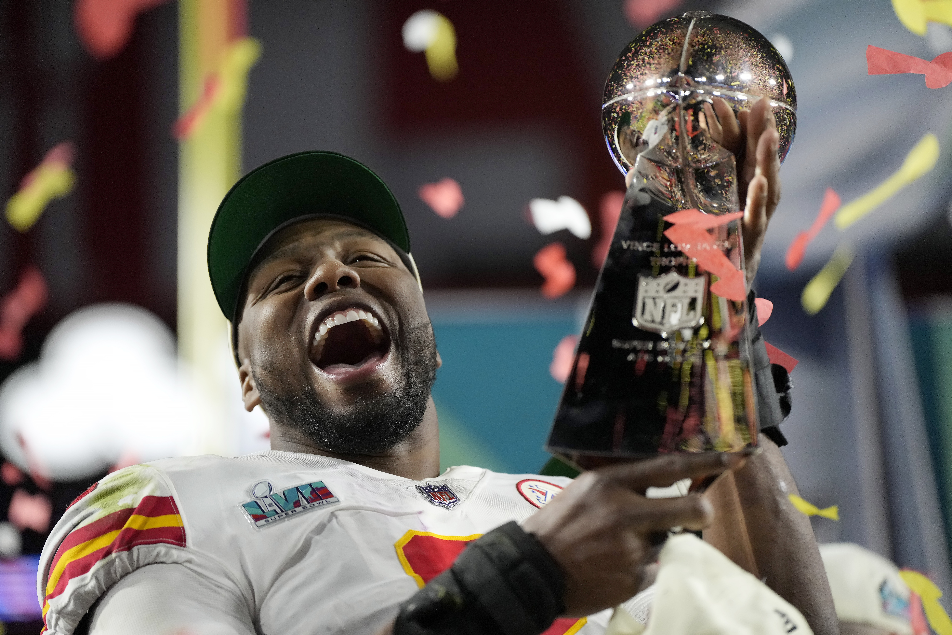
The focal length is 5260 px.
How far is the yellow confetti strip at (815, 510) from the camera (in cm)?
442.0
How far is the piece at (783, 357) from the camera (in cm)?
470.0
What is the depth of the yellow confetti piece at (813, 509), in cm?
442.0
